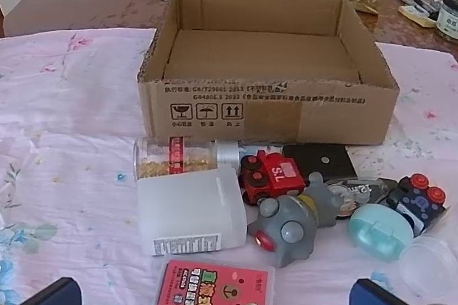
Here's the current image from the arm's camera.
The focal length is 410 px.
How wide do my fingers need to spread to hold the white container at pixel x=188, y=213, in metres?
0.081 m

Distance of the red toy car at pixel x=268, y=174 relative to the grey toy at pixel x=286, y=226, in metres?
0.064 m

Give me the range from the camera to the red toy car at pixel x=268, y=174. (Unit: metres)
0.357 m

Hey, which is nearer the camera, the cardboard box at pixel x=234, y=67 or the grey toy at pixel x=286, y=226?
the grey toy

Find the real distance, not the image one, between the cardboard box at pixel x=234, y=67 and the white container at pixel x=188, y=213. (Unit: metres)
0.258 m

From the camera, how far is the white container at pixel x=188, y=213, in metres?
0.311 m

